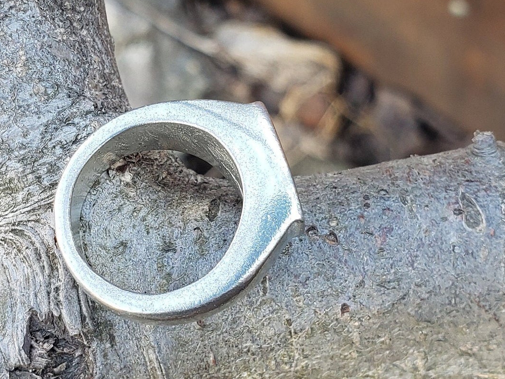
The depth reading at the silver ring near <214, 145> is 121 mm.
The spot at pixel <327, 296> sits 118 mm from the camera.
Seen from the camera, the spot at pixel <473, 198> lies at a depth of 120 mm.
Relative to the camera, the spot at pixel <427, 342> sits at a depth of 120 mm.
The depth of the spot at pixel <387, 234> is 119 mm.
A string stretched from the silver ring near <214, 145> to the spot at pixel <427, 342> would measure 33 mm.
